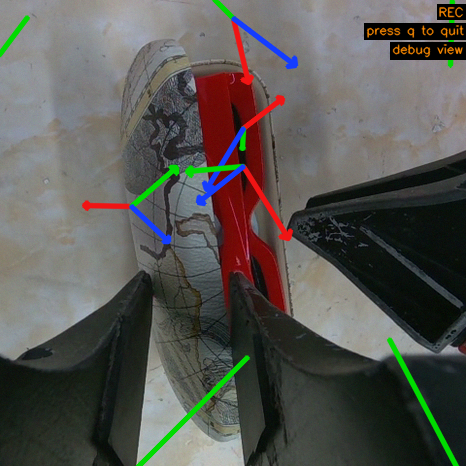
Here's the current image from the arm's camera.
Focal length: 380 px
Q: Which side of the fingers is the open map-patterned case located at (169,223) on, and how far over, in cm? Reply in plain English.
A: Probably 0.7 cm left.
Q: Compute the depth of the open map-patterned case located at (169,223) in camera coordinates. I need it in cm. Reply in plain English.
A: Close to 12.9 cm.
